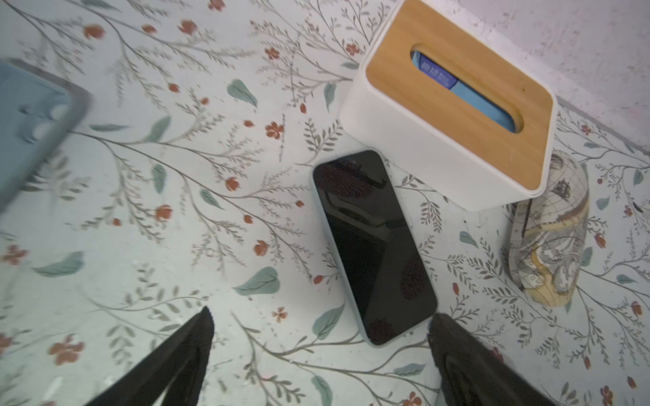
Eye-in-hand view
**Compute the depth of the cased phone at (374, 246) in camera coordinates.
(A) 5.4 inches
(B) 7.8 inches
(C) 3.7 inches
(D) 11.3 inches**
(B) 7.8 inches

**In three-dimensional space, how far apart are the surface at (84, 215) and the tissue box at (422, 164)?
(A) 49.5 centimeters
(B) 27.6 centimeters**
(B) 27.6 centimeters

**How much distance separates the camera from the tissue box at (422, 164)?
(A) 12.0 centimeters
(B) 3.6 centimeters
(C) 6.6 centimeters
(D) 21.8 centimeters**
(D) 21.8 centimeters

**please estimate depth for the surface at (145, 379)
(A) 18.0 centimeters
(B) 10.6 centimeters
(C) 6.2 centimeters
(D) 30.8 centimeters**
(C) 6.2 centimeters

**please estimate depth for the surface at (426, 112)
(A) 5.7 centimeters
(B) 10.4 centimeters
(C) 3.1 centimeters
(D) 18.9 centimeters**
(D) 18.9 centimeters

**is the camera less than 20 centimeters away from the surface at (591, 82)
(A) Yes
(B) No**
(B) No

